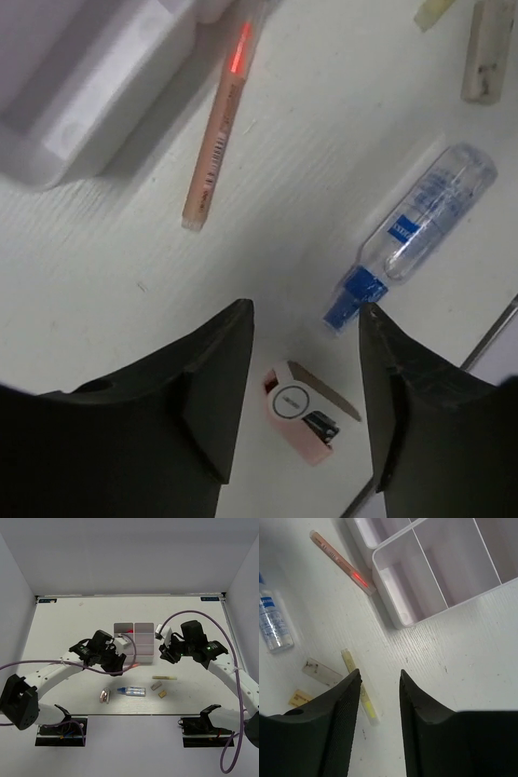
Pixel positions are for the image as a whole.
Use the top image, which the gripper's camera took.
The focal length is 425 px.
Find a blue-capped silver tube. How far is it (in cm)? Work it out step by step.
Position in the image: (420, 232)
Edges: (330, 325), (481, 151)
Size in pixels = √((481 - 330)² + (325 - 151)²) = 230 px
Real size ≈ 13.0 cm
Distance from the camera = focal length · real size / size in pixels = 425 · 13.0 / 230 = 24.0 cm
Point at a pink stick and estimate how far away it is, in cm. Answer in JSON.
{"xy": [215, 129], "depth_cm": 21.1}
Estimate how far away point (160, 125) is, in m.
0.212
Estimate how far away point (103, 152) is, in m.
0.181
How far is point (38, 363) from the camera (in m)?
0.223
